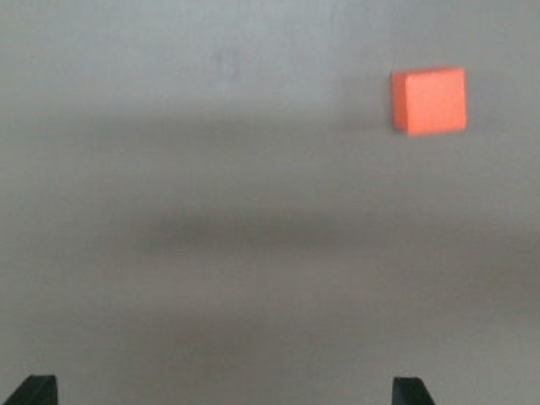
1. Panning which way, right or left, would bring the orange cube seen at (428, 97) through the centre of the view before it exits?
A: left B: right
B
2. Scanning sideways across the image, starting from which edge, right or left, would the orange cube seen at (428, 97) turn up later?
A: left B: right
A
